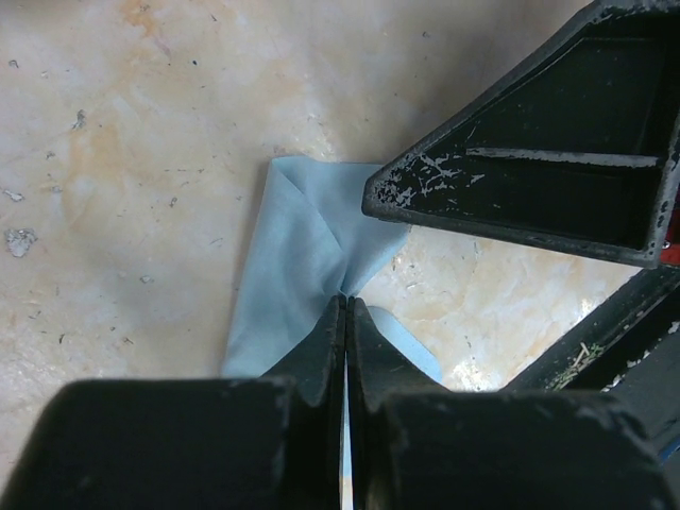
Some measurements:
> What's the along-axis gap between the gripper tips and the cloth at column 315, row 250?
~2.3 centimeters
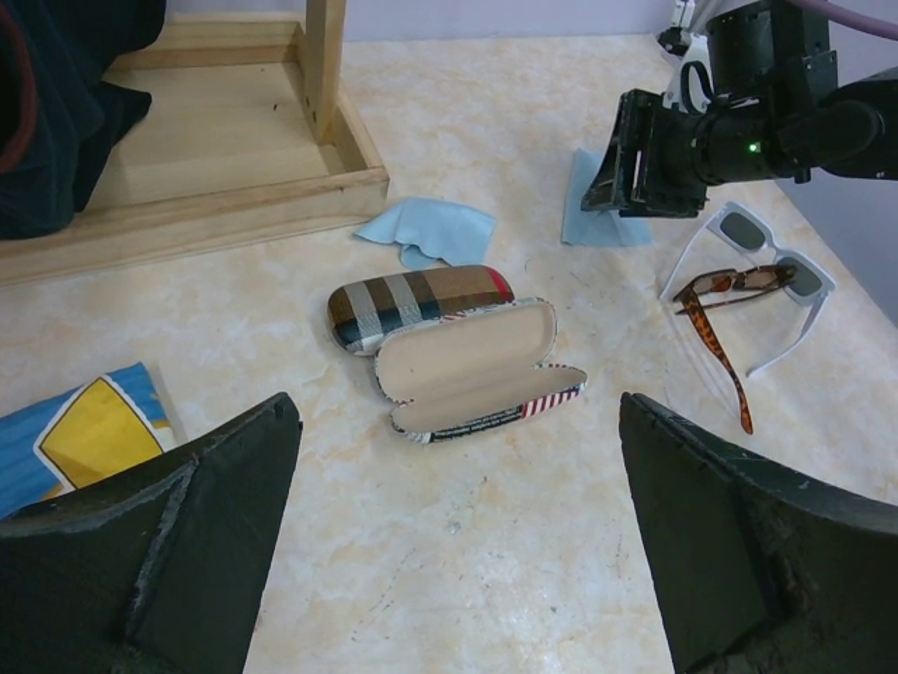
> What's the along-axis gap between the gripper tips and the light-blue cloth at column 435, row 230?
~32.5 centimeters
